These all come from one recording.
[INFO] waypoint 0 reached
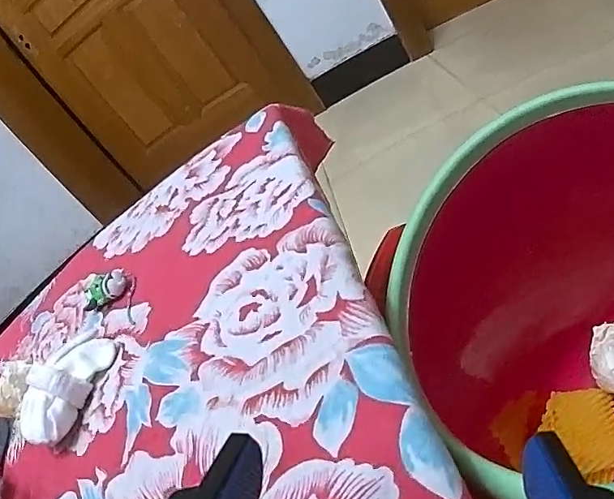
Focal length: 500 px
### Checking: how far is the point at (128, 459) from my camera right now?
23.7cm.

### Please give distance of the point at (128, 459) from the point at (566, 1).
194.8cm.

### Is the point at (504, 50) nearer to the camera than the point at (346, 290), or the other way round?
The point at (346, 290).

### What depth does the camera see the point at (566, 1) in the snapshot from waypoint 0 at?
151.2cm.

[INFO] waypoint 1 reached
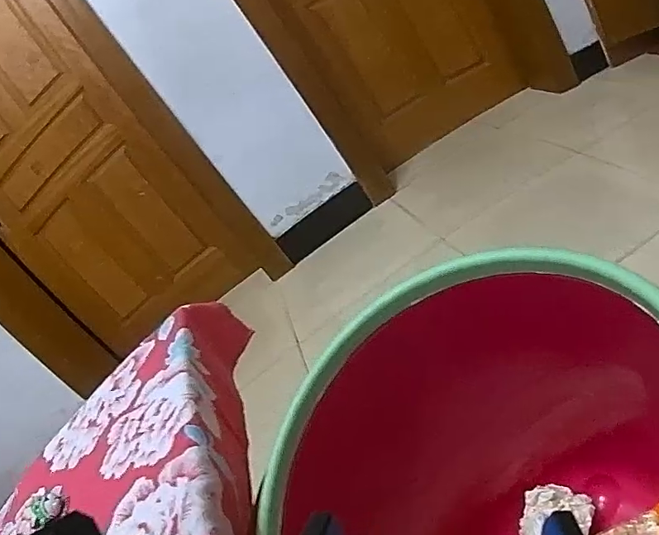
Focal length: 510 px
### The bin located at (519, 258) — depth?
25.2cm.

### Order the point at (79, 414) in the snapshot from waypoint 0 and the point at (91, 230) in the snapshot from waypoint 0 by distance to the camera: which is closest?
The point at (79, 414) in the snapshot from waypoint 0.

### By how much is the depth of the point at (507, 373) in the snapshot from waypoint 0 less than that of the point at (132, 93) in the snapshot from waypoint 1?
117.0cm.

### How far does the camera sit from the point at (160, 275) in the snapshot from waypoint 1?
201.7cm.

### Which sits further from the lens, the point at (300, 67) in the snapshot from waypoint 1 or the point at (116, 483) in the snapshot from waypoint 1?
The point at (300, 67) in the snapshot from waypoint 1.

